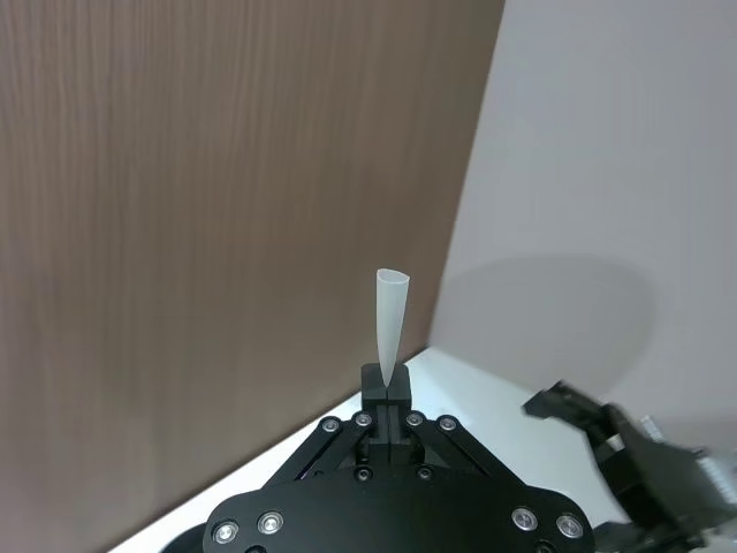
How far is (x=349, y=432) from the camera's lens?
157 millimetres

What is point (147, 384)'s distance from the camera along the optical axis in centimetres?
37.2

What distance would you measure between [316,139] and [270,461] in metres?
0.36

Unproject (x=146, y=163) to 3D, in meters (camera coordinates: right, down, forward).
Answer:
(-0.152, -0.080, 0.310)

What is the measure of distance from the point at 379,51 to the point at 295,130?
13.9 centimetres

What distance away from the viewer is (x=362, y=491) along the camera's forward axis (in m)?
0.13

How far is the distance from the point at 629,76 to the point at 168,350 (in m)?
0.62

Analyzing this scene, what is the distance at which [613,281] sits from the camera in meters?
0.66

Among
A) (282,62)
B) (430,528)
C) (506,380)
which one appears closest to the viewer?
(430,528)

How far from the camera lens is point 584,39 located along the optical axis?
591 mm

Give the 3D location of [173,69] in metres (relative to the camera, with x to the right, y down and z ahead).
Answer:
(-0.131, -0.141, 0.302)

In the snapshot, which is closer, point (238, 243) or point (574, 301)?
point (238, 243)

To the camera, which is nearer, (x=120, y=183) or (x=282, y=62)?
(x=120, y=183)

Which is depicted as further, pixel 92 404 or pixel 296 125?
pixel 296 125

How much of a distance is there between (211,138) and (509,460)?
1.731 ft

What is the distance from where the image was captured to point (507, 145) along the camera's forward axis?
27.26 inches

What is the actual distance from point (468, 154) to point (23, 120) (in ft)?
1.96

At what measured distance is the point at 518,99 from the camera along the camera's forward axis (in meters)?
0.66

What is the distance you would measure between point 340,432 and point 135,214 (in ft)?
0.79

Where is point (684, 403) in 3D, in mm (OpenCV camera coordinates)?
(455, 179, 643)

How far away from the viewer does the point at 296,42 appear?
0.38 meters

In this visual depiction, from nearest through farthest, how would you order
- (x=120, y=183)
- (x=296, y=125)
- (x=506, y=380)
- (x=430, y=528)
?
(x=430, y=528), (x=120, y=183), (x=296, y=125), (x=506, y=380)

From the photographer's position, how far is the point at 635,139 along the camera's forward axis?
59.1cm
